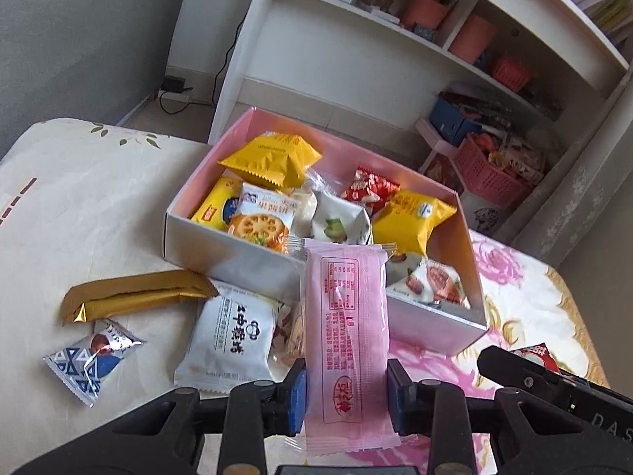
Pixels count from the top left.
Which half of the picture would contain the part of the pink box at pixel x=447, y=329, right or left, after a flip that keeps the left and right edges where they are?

right

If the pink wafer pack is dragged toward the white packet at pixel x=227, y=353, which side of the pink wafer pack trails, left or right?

right

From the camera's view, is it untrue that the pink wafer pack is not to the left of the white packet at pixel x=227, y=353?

no

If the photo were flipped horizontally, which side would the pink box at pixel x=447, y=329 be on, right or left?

left

